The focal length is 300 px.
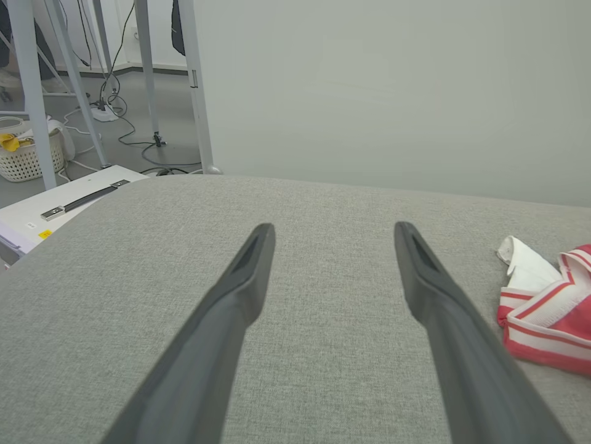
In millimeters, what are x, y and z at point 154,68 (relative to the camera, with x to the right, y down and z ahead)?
(-1093, -1200, 2379)

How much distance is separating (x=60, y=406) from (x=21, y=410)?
21 mm

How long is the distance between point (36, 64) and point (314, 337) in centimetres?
96.9

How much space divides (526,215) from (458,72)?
284mm

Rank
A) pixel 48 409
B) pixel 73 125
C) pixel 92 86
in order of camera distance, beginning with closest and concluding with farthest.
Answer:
pixel 48 409 < pixel 73 125 < pixel 92 86

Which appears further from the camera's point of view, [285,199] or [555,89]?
[555,89]

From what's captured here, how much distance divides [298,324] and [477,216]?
272 millimetres

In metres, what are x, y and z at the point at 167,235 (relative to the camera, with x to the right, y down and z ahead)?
(-0.126, 0.014, 0.311)

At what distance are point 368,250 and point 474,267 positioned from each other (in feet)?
0.333

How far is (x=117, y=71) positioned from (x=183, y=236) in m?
2.565

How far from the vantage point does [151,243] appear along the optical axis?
301 mm

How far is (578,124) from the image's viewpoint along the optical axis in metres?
0.484

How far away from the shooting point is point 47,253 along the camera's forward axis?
0.297m

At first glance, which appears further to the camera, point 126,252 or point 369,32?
point 369,32

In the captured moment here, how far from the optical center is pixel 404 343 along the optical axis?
20.7 centimetres

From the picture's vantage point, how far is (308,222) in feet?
1.070

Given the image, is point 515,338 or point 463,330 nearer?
point 463,330

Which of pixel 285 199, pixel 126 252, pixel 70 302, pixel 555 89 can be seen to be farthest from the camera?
pixel 555 89

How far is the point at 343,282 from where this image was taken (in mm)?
252

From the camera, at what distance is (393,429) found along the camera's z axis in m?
0.165

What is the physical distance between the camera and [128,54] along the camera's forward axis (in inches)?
89.81

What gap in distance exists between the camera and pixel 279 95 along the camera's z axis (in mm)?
571

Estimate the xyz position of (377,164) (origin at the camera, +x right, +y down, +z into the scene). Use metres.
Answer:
(0.170, -0.119, 0.605)
